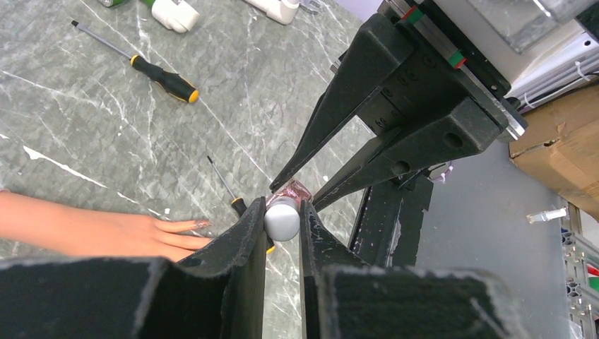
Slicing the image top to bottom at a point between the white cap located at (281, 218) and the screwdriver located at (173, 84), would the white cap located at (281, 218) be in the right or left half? right
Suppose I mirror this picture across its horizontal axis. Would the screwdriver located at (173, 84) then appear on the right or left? left
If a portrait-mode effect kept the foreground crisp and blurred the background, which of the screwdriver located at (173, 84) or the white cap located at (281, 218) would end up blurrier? the screwdriver
